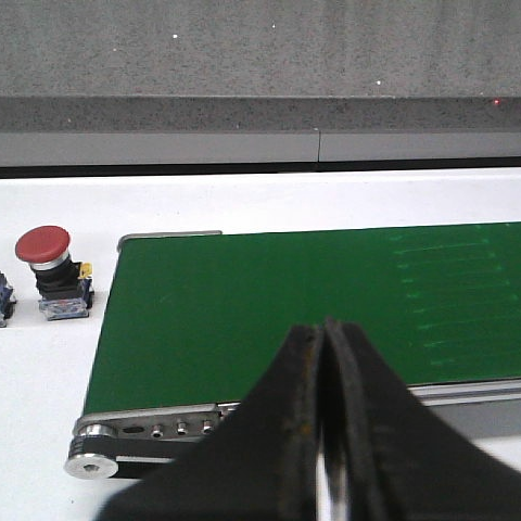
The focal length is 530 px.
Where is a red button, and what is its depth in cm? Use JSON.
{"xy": [45, 243], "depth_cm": 40.2}
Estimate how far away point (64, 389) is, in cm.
39.6
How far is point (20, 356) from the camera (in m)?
0.415
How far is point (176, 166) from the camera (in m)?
0.601
